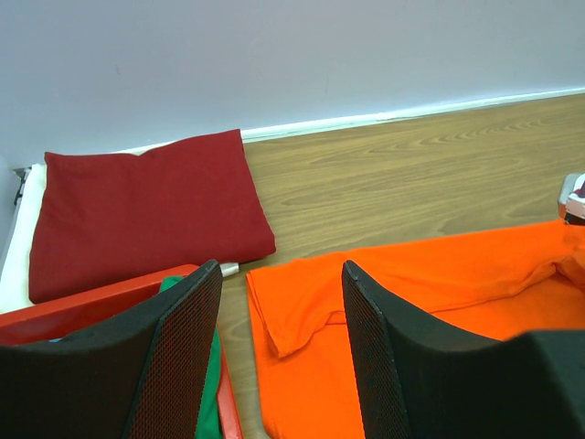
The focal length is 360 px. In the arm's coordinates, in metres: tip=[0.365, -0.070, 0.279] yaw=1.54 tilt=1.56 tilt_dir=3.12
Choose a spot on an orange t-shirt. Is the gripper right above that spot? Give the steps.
Orange t-shirt: pixel (500, 283)
Going straight down, the gripper lands at: (286, 409)
Error right in the picture ~ 0.256 m
Error up in the picture ~ 0.137 m
Picture right, in the arm's axes = (cos(yaw), sin(yaw)) = (cos(1.54), sin(1.54)) = (0.031, 1.000)
Picture up, in the arm's axes = (-sin(yaw), cos(yaw)) = (-1.000, 0.031)
Move = error right * picture right + error up * picture up = 0.256 * (0.031, 1.000) + 0.137 * (-1.000, 0.031) = (-0.129, 0.260) m
Goal = tip + move = (0.365, -0.070) + (-0.129, 0.260) = (0.236, 0.190) m
Length of the move = sqrt((-0.129)**2 + 0.260**2) = 0.290 m
Lined up (within 0.02 m)? 0.290 >= 0.02, so no
